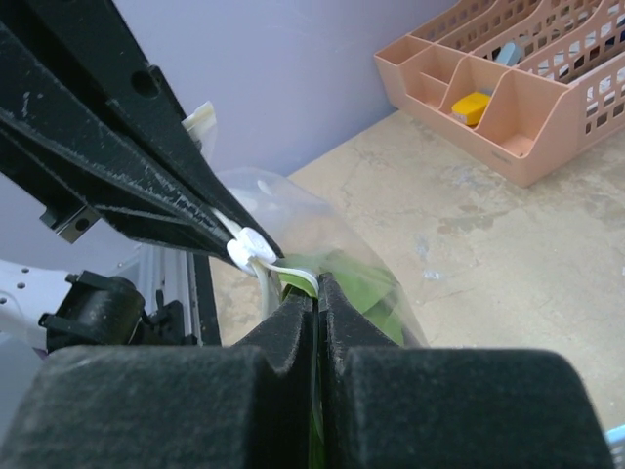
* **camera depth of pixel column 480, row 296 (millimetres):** 358
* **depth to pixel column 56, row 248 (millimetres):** 639
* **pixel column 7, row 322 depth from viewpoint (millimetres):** 337
